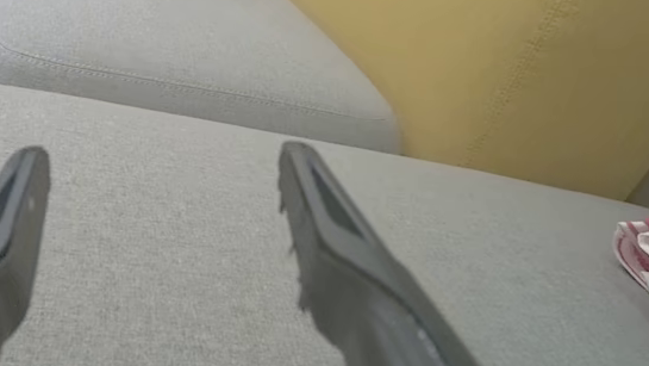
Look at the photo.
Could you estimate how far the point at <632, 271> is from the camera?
521 millimeters
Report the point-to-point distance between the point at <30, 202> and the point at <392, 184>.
435 millimeters
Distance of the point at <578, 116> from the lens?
796 millimeters
